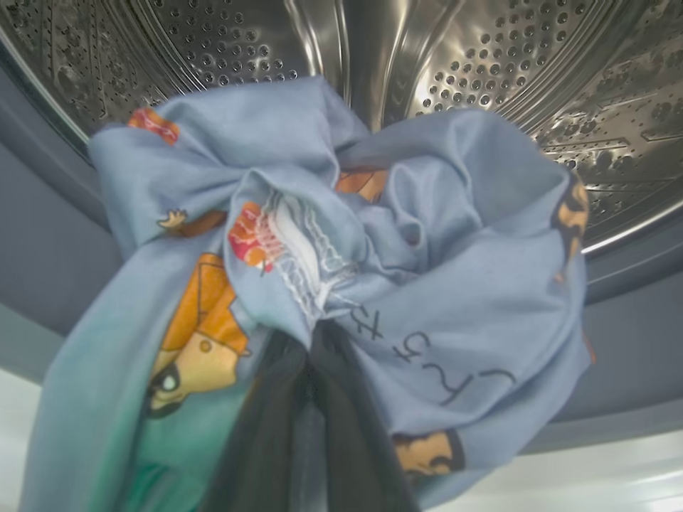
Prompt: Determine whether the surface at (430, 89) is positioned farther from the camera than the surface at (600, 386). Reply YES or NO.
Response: YES.

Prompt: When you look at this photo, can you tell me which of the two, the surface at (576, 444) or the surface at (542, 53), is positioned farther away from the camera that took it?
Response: The surface at (542, 53).

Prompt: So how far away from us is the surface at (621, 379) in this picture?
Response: 0.132 metres.

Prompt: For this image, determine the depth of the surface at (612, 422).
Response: 0.131 metres.

